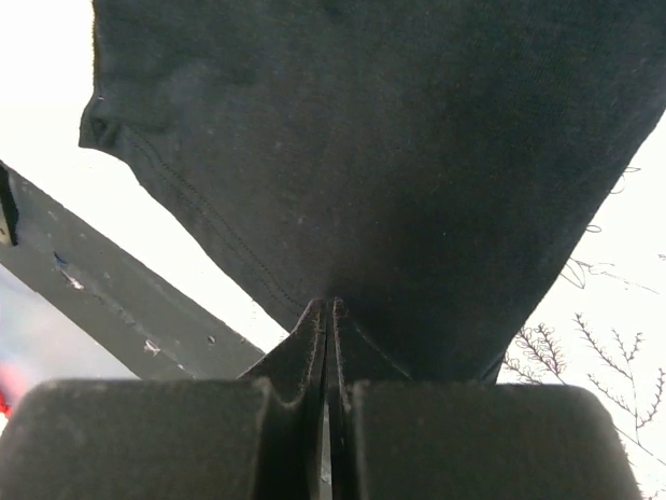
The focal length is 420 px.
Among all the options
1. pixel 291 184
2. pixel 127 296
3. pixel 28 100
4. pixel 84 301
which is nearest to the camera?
pixel 291 184

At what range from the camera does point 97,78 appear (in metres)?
0.162

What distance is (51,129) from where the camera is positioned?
229 millimetres

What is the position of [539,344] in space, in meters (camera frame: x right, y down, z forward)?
(0.068, 0.031, 0.138)

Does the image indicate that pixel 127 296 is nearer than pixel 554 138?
No

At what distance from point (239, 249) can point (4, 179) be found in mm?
223

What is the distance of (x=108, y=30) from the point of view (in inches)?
5.77

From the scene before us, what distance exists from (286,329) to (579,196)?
0.123 metres

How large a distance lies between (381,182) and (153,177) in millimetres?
111

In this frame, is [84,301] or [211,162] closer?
[211,162]

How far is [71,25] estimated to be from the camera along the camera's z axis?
0.184 metres

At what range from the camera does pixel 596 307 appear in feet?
0.404

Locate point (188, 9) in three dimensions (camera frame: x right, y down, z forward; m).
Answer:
(-0.044, -0.074, 0.129)

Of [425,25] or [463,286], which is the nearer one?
[425,25]

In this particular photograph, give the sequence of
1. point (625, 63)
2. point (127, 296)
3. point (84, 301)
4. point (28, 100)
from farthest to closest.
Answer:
point (84, 301), point (127, 296), point (28, 100), point (625, 63)

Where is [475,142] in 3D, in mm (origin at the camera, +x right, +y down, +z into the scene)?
(35, -27, 105)

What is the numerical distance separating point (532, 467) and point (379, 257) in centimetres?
10.7

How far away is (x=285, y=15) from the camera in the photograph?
0.117 metres

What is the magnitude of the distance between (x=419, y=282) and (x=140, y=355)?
0.790 ft

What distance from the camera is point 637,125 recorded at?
0.091m

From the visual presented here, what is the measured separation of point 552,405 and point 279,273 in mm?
140

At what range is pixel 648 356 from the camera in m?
0.122

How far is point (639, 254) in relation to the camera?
0.366ft
